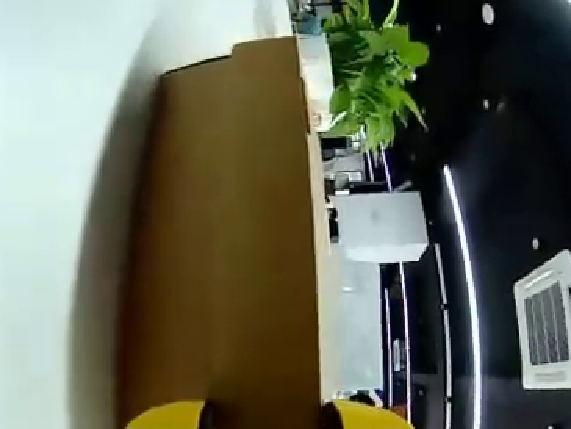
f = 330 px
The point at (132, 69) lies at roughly 16.3 centimeters from the camera.
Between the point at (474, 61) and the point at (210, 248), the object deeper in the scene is the point at (474, 61).
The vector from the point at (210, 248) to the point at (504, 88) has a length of 339.2 centimeters.
